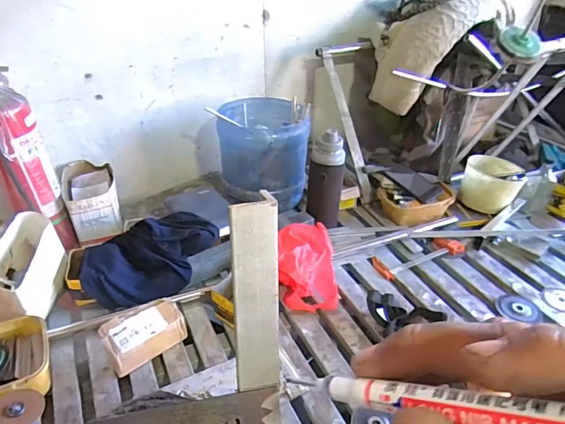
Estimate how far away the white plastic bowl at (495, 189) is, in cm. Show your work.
Endpoints: (465, 165), (525, 182)
Real size ≈ 19.3 cm
Apparent size = √((525 − 465)² + (182 − 165)²) = 62 px
Focal length ≈ 420 px
Distance = focal length × real size / apparent size = 420 × 19.3 / 62 = 130.7 cm
